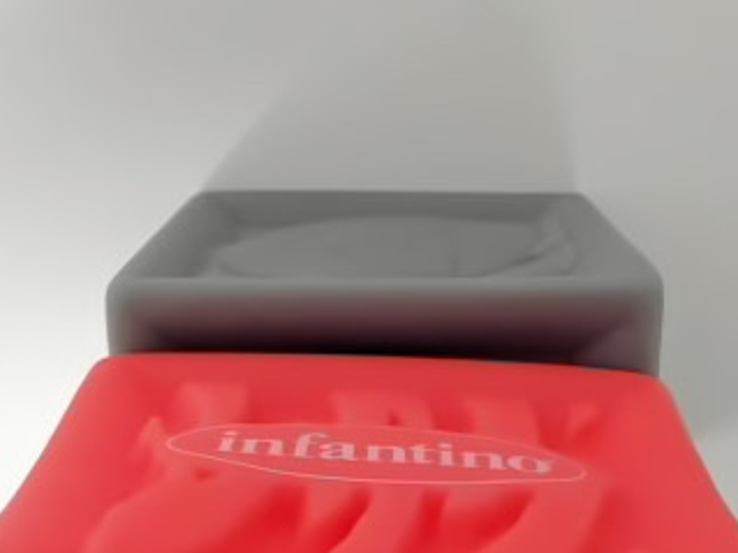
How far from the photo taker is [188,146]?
0.536 ft

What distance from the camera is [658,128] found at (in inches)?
6.33

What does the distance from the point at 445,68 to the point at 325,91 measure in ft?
0.054

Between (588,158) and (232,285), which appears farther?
(588,158)

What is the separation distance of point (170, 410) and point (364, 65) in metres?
0.075

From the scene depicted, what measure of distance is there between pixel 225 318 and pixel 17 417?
0.236 ft

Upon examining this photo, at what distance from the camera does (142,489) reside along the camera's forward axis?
85 millimetres

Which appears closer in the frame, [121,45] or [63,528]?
[63,528]

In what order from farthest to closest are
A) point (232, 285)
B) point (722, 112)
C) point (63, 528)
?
point (722, 112), point (232, 285), point (63, 528)

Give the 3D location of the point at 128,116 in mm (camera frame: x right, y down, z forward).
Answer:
(-33, -22, 163)

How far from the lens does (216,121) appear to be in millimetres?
163

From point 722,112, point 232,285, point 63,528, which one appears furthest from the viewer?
point 722,112

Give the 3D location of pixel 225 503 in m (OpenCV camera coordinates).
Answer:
(-0.010, 0.016, 0.083)

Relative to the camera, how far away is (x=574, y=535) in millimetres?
81

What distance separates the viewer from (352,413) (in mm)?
100

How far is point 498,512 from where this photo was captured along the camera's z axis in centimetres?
8.4

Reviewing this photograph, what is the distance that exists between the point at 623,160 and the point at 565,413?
0.068 m

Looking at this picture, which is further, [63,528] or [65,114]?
[65,114]

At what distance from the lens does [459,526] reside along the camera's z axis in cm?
8.2

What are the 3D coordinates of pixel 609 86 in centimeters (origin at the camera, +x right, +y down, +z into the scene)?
(3.2, -2.5, 16.0)

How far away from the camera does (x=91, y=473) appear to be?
0.288 feet

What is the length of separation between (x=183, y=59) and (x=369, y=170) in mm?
29

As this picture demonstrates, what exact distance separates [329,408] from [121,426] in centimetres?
1.8
